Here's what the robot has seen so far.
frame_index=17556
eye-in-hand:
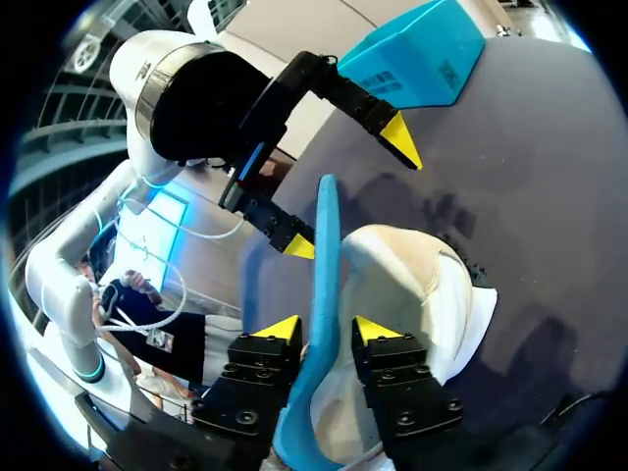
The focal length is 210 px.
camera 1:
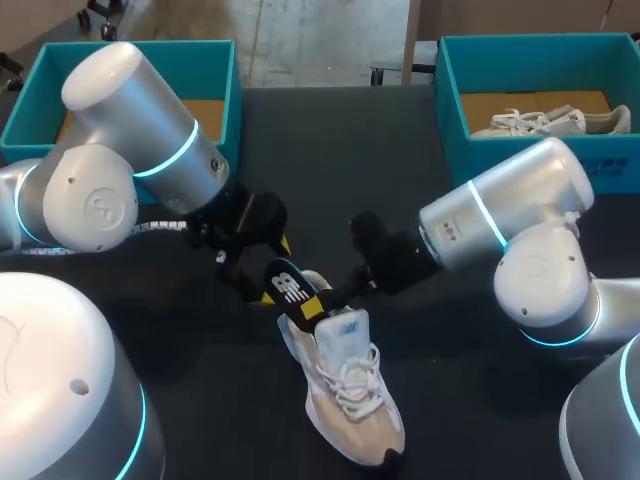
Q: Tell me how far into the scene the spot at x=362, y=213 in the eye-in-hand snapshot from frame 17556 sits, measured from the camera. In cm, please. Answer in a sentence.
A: The camera sees the spot at x=362, y=213 in the eye-in-hand snapshot from frame 17556 at a depth of 30.2 cm.
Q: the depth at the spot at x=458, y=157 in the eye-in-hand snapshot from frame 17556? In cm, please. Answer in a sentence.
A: In camera coordinates, the spot at x=458, y=157 in the eye-in-hand snapshot from frame 17556 has a depth of 19.7 cm.
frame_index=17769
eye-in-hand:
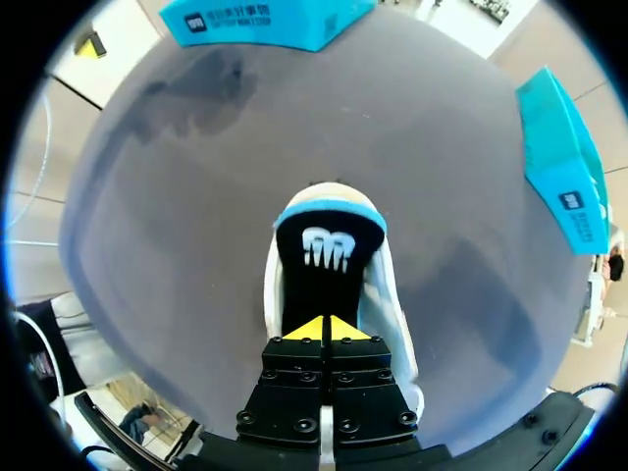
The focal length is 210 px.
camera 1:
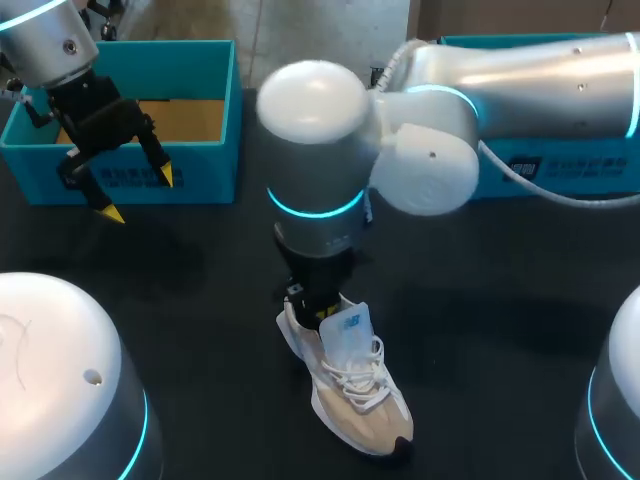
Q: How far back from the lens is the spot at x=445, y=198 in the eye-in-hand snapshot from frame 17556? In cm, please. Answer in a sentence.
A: In camera coordinates, the spot at x=445, y=198 in the eye-in-hand snapshot from frame 17556 has a depth of 19.7 cm.
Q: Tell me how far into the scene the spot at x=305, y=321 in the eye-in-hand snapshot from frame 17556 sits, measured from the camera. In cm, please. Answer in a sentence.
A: As far as I can tell, the spot at x=305, y=321 in the eye-in-hand snapshot from frame 17556 is 29.8 cm from the camera.
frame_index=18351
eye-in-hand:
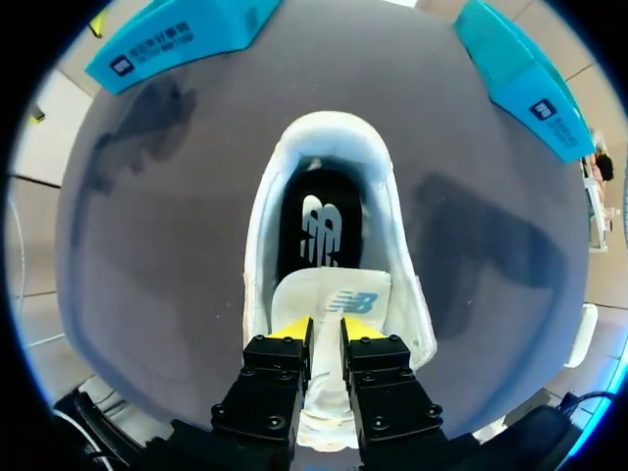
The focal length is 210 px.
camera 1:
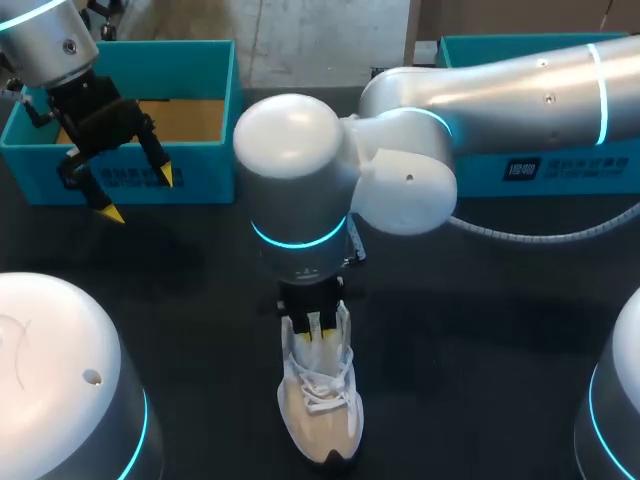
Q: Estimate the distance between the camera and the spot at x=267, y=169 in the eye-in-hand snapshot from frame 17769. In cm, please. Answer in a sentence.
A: The camera's distance to the spot at x=267, y=169 in the eye-in-hand snapshot from frame 17769 comes out to 21.2 cm.
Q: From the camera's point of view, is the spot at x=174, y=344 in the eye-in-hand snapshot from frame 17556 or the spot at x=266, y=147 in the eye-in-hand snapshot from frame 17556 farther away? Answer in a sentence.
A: Of the spot at x=266, y=147 in the eye-in-hand snapshot from frame 17556 and the spot at x=174, y=344 in the eye-in-hand snapshot from frame 17556, the one with the larger depth is the spot at x=174, y=344 in the eye-in-hand snapshot from frame 17556.
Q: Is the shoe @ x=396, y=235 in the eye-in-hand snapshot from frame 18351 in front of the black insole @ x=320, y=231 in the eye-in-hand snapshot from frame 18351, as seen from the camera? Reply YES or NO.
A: YES.
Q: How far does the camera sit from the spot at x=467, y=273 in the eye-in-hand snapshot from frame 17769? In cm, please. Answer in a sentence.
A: The spot at x=467, y=273 in the eye-in-hand snapshot from frame 17769 has a depth from the camera of 22.0 cm.
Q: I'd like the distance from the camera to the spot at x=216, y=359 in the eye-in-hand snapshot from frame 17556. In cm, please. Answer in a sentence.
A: The depth of the spot at x=216, y=359 in the eye-in-hand snapshot from frame 17556 is 70.1 cm.
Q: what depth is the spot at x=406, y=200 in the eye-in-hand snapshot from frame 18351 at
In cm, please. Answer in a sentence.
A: The spot at x=406, y=200 in the eye-in-hand snapshot from frame 18351 has a depth from the camera of 19.6 cm.
